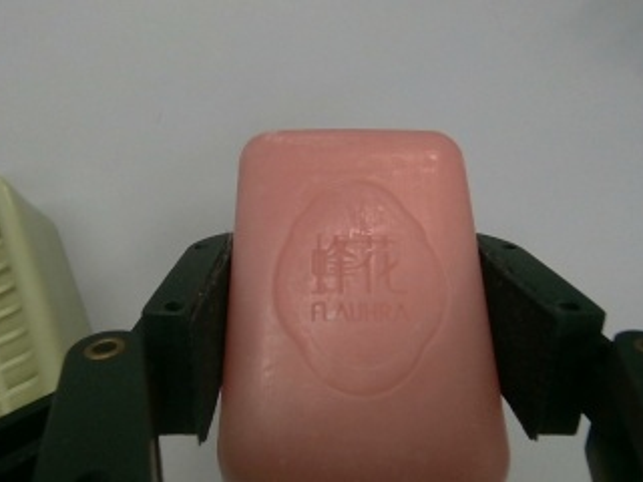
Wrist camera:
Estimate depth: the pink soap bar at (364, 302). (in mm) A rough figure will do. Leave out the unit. 75
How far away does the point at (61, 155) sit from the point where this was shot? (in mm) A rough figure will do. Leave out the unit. 201
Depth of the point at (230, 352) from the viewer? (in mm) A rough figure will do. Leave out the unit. 76
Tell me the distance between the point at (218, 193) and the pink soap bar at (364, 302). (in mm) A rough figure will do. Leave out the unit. 135
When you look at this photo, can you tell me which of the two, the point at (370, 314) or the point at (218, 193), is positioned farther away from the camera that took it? point at (218, 193)
